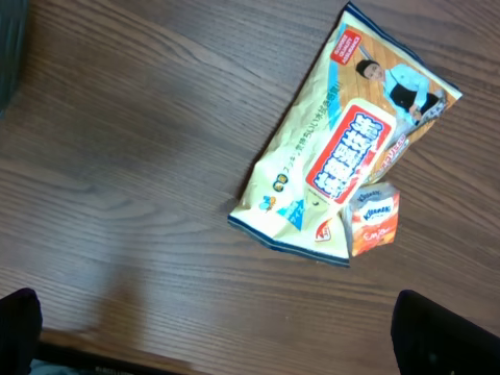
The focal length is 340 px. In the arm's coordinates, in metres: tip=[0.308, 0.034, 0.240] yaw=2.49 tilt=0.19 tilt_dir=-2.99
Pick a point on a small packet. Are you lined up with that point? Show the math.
Small packet: at (371, 209)
Going straight down, the gripper lands at: (178, 142)
Error right in the picture ≈ 0.193 m
Error up in the picture ≈ -0.065 m
Picture right, in the arm's axes = (cos(yaw), sin(yaw)) = (cos(2.49), sin(2.49)) = (-0.795, 0.606)
Picture up, in the arm's axes = (-sin(yaw), cos(yaw)) = (-0.606, -0.795)
Move = error right * picture right + error up * picture up = 0.193 * (-0.795, 0.606) + (-0.065) * (-0.606, -0.795) = (-0.114, 0.169) m
Goal = tip + move = (0.308, 0.034) + (-0.114, 0.169) = (0.194, 0.203) m
Distance to move = sqrt((-0.114)^2 + 0.169^2) = 0.204 m
Lined up (within 0.02 m)? 0.204 >= 0.02, so no
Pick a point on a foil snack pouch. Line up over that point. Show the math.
Foil snack pouch: at (371, 102)
Going straight down, the gripper lands at: (178, 142)
Error right in the picture ≈ 0.183 m
Error up in the picture ≈ 0.040 m
Picture right, in the arm's axes = (cos(yaw), sin(yaw)) = (cos(2.49), sin(2.49)) = (-0.795, 0.606)
Picture up, in the arm's axes = (-sin(yaw), cos(yaw)) = (-0.606, -0.795)
Move = error right * picture right + error up * picture up = 0.183 * (-0.795, 0.606) + 0.040 * (-0.606, -0.795) = (-0.170, 0.079) m
Goal = tip + move = (0.308, 0.034) + (-0.170, 0.079) = (0.138, 0.113) m
Distance to move = sqrt((-0.170)^2 + 0.079^2) = 0.187 m
Lined up to begin with (within 0.02 m)? 0.187 >= 0.02, so no
